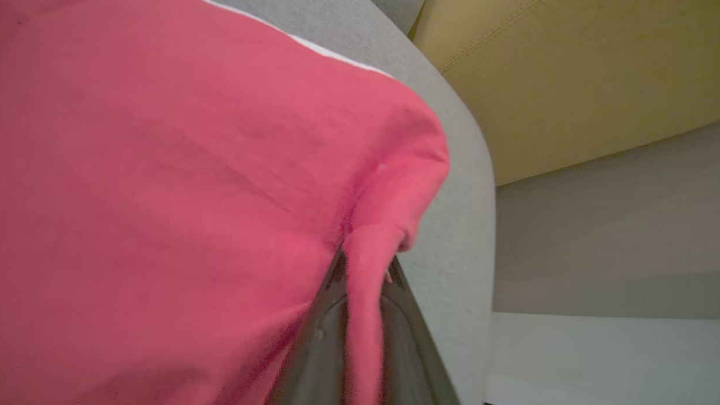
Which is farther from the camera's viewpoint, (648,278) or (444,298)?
(648,278)

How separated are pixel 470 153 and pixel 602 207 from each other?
0.280m

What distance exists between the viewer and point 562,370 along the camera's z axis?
0.562 meters

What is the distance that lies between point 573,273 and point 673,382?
286mm

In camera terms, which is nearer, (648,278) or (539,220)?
(648,278)

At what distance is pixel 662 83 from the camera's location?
1.026 ft

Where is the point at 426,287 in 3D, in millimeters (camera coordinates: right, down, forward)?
(47, 61, 201)

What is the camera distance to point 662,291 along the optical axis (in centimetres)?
38.1

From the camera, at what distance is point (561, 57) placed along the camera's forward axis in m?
0.324

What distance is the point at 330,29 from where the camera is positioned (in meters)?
0.216

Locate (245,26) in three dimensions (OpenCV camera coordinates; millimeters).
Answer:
(-62, -95, 159)

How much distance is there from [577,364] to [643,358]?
0.111 meters

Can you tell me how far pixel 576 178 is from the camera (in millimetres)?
475

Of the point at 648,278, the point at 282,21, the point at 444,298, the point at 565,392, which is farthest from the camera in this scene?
the point at 565,392

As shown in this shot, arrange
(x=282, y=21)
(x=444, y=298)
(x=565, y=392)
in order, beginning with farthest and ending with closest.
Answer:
(x=565, y=392) > (x=444, y=298) > (x=282, y=21)

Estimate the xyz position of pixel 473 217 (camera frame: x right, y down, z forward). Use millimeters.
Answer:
(112, 15, 281)

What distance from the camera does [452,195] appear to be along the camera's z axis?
262 millimetres

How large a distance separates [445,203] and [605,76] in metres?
0.261

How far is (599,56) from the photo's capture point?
1.018 ft

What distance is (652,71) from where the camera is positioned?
1.003 ft

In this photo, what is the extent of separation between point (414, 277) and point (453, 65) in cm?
31.3

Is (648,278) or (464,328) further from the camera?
(648,278)

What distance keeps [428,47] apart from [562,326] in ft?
2.046
